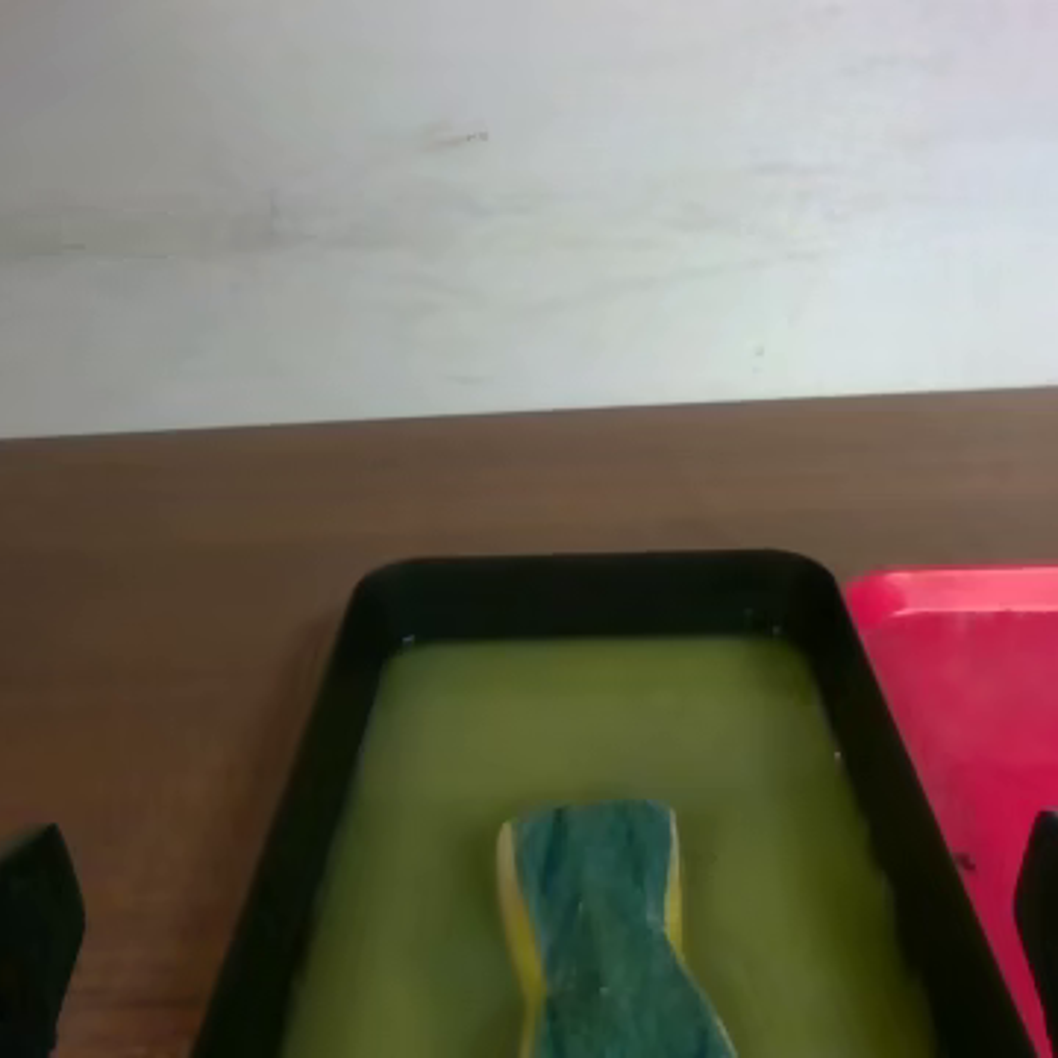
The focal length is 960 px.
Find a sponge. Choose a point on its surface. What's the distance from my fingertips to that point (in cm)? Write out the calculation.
Where the fingertips would meet: at (547, 869), depth ~ 9.5 cm
Sponge: at (589, 865), depth ~ 26.7 cm
Ahead = object depth - fingertip depth = 26.7 - 9.5 = 17.2 cm
Right of the fingertips ~ 1.0 cm
Down from the fingertips ~ 6.0 cm
Total distance = sqrt(ahead**2 + right**2 + down**2) = sqrt(17.2**2 + 1.0**2 + 6.0**2) = 18.2 cm
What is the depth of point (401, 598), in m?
0.399
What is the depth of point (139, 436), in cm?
63.2
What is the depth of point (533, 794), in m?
0.321
